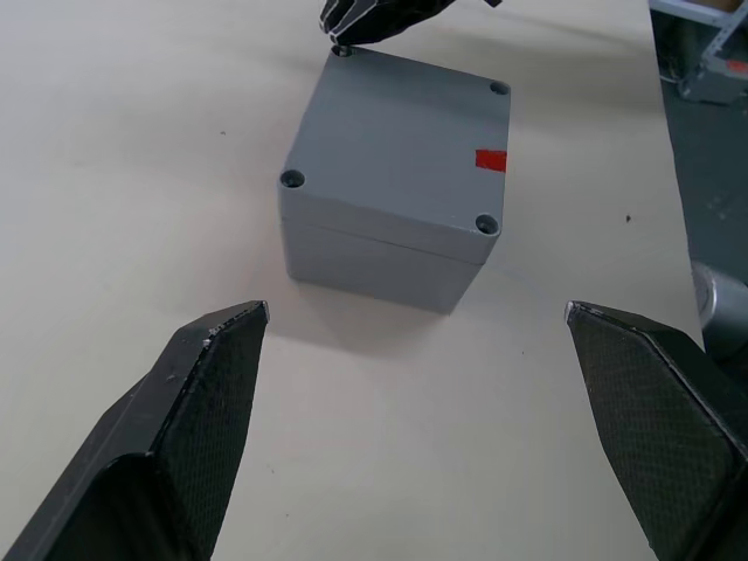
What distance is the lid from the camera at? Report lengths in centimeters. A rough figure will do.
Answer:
16 cm.
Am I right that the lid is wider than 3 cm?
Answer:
Yes.
